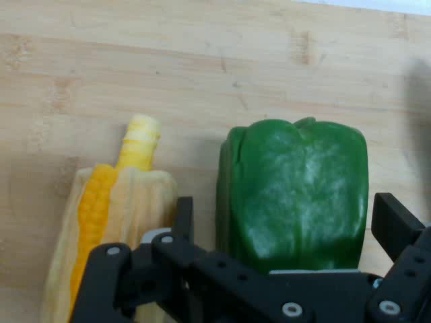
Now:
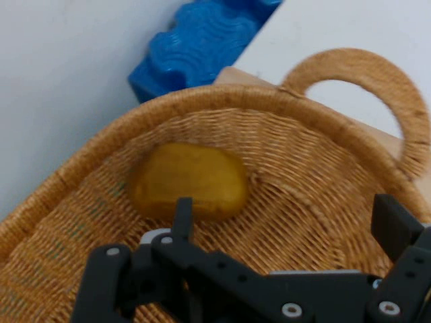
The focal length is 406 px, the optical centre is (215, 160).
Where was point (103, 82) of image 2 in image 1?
out of view
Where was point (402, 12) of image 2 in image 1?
out of view
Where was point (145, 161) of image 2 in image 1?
out of view
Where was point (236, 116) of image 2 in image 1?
out of view
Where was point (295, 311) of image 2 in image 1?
on the gripper
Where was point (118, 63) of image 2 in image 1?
out of view
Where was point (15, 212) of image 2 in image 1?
out of view
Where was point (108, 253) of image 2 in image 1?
on the gripper
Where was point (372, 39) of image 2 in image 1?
out of view
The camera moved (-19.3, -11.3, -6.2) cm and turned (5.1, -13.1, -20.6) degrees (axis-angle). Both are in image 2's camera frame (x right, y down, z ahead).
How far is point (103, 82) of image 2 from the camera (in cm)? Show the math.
Match in image 1: out of view, so can't triangulate
Depth ~ 51.7 cm
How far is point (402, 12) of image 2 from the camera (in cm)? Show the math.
Match in image 1: out of view, so can't triangulate
Depth ~ 44.5 cm
